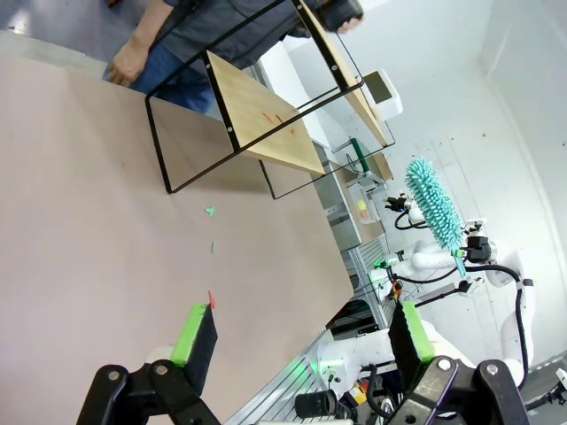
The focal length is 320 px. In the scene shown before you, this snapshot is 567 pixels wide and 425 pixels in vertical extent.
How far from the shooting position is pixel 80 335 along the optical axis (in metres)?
0.299

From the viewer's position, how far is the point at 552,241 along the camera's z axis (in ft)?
8.486

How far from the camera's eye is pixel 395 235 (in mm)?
3366

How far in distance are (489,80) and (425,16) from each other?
1391mm

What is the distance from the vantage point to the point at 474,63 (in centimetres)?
288.3

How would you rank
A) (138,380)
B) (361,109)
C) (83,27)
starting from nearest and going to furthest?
1. (138,380)
2. (361,109)
3. (83,27)

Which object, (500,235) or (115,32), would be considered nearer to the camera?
(115,32)

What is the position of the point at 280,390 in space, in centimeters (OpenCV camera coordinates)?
(-0.8, 46.9, 78.7)

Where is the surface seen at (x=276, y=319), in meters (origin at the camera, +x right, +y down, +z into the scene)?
(-0.014, 0.219, 0.667)

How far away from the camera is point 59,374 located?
0.833 ft

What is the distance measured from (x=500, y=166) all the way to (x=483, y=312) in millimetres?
1643

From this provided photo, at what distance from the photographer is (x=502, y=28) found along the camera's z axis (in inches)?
81.02

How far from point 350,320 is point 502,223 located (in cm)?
206.9

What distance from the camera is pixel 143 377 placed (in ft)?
0.286

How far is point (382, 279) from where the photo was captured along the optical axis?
2.020 meters

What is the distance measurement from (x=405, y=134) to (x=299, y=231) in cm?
299.2

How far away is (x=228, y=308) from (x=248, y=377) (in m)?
0.129

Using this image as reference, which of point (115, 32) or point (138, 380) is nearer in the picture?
point (138, 380)

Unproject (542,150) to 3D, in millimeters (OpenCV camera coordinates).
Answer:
(2623, -671, 2444)

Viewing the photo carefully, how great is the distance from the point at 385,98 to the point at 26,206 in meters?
0.653

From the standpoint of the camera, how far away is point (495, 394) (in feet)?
0.222

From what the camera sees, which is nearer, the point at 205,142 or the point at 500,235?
the point at 205,142

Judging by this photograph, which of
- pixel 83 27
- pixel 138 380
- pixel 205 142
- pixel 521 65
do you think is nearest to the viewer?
pixel 138 380
